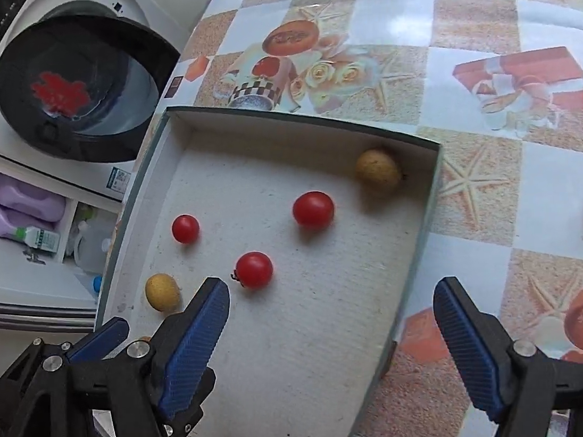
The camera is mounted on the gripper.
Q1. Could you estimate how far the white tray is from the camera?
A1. Estimated at 17.4cm.

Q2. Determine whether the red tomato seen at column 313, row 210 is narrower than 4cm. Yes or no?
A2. Yes.

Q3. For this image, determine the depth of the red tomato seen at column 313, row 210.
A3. 17.7cm or so.

